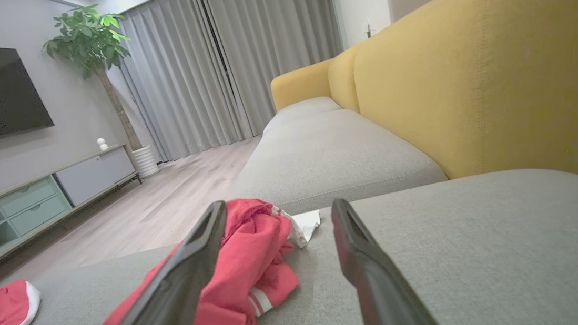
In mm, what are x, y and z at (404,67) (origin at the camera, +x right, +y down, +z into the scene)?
(319, -261, 758)

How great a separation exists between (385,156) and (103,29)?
11.329 feet

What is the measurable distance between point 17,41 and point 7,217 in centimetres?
178.1

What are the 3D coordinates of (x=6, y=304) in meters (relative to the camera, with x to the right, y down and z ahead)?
(-0.477, 0.237, 0.370)

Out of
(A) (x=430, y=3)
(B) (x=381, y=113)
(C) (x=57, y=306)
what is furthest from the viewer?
(B) (x=381, y=113)

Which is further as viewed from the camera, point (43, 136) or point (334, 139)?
point (43, 136)

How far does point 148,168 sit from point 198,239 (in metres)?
3.51

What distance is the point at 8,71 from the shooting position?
2.04 meters

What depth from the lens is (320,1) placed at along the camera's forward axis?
3309 millimetres

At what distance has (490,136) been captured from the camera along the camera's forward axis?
507 mm

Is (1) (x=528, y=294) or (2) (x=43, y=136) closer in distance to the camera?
(1) (x=528, y=294)

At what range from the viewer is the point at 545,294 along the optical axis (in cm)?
19.5

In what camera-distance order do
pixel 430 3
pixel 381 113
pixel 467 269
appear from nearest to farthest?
pixel 467 269, pixel 430 3, pixel 381 113

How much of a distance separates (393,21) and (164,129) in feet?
10.75

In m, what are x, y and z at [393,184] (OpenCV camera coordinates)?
(0.227, 0.049, 0.575)

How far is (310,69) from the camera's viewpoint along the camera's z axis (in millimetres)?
2721

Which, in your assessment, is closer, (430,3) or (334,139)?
(430,3)

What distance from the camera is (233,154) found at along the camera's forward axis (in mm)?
3000

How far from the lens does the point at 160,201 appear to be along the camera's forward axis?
204.9 cm

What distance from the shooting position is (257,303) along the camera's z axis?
0.744 ft

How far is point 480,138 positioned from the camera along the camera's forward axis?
1.696 feet

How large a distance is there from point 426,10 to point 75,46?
132.53 inches

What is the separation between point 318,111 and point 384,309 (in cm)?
169.4
